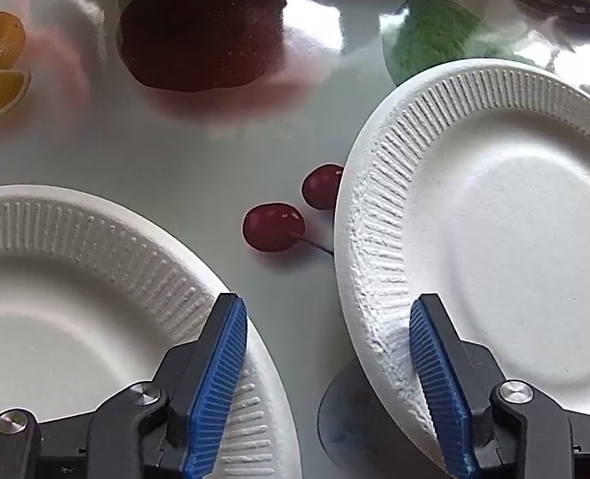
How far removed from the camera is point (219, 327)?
4.22 inches

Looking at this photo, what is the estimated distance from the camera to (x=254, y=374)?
0.126 metres

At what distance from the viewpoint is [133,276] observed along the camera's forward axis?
136mm

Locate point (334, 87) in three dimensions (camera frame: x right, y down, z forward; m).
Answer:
(0.016, -0.063, 0.181)

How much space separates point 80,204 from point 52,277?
0.026m

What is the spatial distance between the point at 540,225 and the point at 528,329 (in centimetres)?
4.3

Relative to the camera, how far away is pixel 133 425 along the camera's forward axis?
0.072m

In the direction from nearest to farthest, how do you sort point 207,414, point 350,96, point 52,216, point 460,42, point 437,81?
point 207,414, point 52,216, point 437,81, point 350,96, point 460,42

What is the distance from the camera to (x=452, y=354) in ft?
0.302

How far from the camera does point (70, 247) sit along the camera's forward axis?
137 mm

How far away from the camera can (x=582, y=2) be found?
0.787 ft

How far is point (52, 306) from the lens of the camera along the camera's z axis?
13.5cm

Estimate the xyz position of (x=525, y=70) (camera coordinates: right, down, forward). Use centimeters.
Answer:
(10.0, -7.2, 17.0)

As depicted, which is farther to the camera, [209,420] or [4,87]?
[4,87]

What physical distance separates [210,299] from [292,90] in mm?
93

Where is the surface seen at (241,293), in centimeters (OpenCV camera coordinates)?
(-1.7, 1.7, 14.6)

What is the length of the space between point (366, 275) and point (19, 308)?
0.372 feet

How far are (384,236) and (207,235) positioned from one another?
59mm

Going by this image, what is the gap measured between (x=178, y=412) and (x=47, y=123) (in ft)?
0.458

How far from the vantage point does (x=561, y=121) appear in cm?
17.2

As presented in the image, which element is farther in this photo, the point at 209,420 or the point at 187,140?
the point at 187,140

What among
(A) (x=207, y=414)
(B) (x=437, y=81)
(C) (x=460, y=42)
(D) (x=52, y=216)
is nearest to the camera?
(A) (x=207, y=414)

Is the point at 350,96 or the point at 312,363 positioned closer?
the point at 312,363
